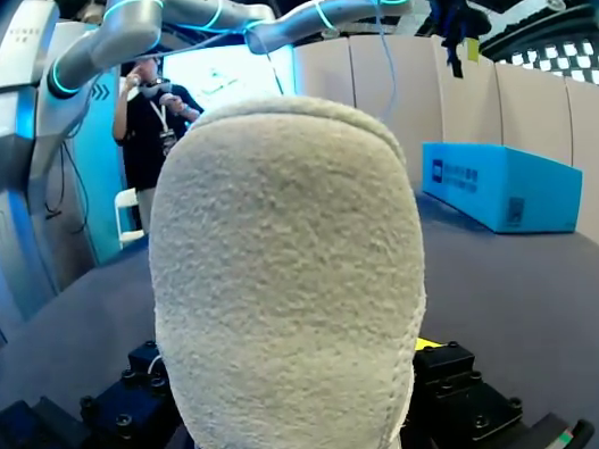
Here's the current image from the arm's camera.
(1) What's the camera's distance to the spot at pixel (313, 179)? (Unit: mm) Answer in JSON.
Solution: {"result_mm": 47}
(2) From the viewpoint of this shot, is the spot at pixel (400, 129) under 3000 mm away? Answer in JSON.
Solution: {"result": true}
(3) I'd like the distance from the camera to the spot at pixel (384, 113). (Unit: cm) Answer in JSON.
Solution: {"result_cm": 160.4}
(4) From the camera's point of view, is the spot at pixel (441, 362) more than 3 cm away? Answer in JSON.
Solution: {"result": true}
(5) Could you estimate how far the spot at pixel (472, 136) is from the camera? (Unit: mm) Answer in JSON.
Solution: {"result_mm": 1460}
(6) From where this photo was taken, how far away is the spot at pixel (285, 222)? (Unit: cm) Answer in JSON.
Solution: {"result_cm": 4.7}
